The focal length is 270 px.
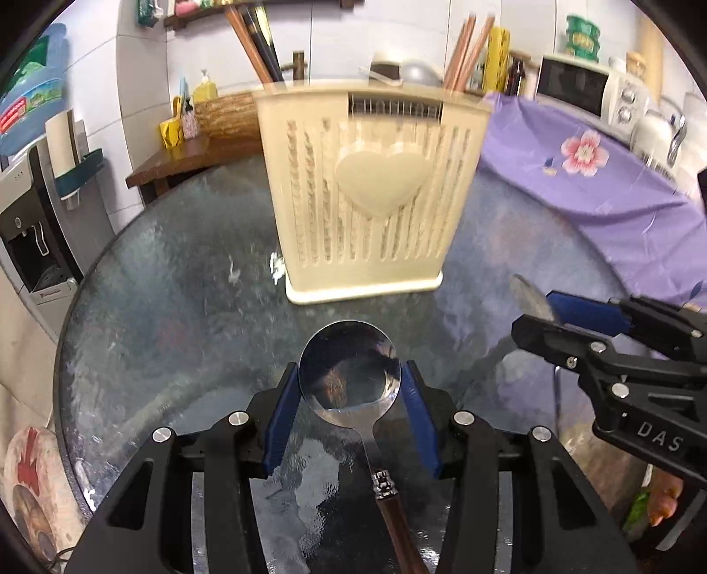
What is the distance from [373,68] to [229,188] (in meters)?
0.793

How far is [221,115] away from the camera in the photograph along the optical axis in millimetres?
539

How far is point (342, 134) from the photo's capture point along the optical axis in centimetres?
12.4

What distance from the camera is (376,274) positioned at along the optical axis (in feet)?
0.684

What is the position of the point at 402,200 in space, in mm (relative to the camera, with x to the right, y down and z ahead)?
(31, -61, 162)

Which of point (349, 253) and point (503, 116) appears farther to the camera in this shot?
point (503, 116)

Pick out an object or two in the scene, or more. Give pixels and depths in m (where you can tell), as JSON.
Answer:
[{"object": "cream holder", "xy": [367, 194], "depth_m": 0.154}, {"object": "glass worktop", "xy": [186, 309]}, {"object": "round spoon", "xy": [349, 369], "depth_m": 0.115}]

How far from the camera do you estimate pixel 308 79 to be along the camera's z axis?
0.813 m

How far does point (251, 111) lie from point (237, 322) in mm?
634

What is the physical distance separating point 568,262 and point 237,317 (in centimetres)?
39.7

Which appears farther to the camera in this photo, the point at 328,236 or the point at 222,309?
the point at 222,309

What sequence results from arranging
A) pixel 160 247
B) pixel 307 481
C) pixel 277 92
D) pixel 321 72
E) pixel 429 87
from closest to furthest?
pixel 277 92
pixel 307 481
pixel 429 87
pixel 160 247
pixel 321 72

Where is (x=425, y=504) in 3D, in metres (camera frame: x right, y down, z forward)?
(0.039, 0.113, 0.113)

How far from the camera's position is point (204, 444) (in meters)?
0.061

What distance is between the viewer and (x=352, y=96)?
0.109 m

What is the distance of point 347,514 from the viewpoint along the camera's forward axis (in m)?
0.110

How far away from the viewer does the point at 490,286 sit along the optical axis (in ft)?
0.777

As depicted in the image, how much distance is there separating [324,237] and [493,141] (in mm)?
739
